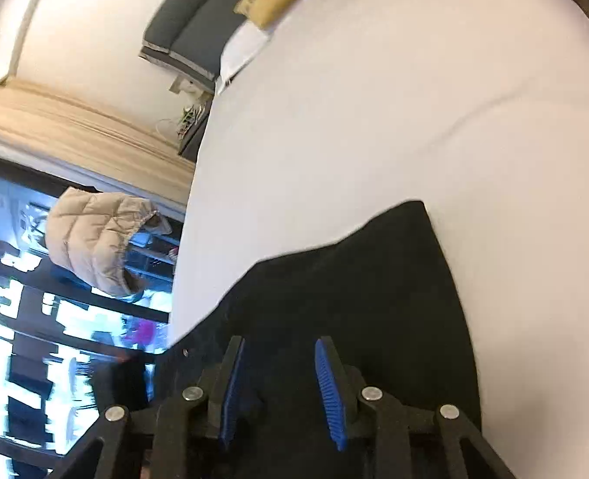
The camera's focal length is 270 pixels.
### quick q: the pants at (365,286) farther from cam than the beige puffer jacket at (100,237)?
no

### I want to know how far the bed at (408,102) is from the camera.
0.241 meters

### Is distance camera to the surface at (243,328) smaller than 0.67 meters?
yes

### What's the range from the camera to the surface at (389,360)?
0.151 meters

